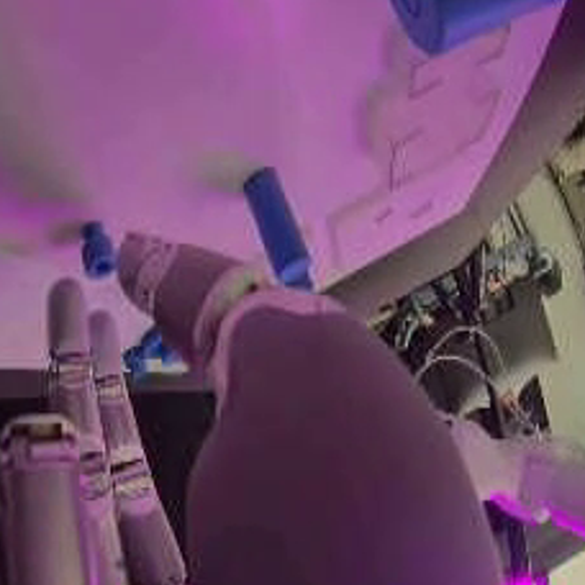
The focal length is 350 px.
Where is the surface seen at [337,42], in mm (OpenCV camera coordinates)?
(20, -76, 126)

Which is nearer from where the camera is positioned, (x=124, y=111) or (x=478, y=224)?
(x=124, y=111)

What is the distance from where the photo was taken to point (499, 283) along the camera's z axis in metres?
1.52

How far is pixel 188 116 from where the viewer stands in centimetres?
12.0

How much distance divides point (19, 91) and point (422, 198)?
0.920ft

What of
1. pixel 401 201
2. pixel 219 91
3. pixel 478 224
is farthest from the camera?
pixel 478 224

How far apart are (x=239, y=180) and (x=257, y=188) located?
25 mm

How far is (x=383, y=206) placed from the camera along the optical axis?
0.27m

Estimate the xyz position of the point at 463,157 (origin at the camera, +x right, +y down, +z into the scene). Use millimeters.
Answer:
(136, -88, 264)

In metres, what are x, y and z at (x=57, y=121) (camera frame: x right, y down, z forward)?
(-0.068, -0.047, 0.088)

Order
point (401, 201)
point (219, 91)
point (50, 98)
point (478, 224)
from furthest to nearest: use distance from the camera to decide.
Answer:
point (478, 224) > point (401, 201) > point (219, 91) > point (50, 98)

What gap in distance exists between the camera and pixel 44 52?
7.0cm

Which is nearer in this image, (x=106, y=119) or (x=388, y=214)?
(x=106, y=119)

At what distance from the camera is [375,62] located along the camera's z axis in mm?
144

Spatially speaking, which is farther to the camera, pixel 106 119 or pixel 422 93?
pixel 422 93

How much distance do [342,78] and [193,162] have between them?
0.226ft

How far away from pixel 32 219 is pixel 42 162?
0.98 inches

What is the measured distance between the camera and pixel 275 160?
0.556 feet

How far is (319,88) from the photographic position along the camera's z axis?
143mm

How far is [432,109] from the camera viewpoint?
0.16 meters

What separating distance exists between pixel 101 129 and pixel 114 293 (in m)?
0.10

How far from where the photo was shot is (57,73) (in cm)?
7.7

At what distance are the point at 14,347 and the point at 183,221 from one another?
12.5cm
